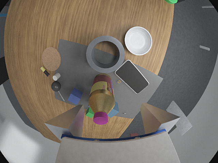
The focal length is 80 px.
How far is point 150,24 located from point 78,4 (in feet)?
0.81

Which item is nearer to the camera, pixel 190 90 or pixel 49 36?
pixel 49 36

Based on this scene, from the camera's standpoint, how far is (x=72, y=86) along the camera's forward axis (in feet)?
0.99

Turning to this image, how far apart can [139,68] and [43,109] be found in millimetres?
586

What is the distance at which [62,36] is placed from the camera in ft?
0.69

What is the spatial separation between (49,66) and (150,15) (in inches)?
16.35

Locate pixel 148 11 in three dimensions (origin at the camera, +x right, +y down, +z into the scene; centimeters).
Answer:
(13.4, -24.0, 17.4)

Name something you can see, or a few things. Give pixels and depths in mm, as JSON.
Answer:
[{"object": "bowl", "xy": [138, 40], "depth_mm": 225}, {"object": "cube", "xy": [89, 113], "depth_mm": 332}, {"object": "bottle", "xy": [101, 98], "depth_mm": 171}, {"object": "block", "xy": [75, 96], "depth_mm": 274}, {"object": "ball", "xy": [55, 86], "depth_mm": 257}, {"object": "cap", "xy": [56, 76], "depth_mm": 250}]

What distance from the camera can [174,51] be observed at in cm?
104.8

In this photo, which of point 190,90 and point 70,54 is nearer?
point 70,54

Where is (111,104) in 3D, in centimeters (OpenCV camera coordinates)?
(0.7, 5.3, 17.9)

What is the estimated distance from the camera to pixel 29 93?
1.038 ft

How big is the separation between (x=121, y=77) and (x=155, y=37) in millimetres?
197

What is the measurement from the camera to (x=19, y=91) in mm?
310

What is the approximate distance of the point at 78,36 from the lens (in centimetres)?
21.6

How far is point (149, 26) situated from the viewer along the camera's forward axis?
202mm

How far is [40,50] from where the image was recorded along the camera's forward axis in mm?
219
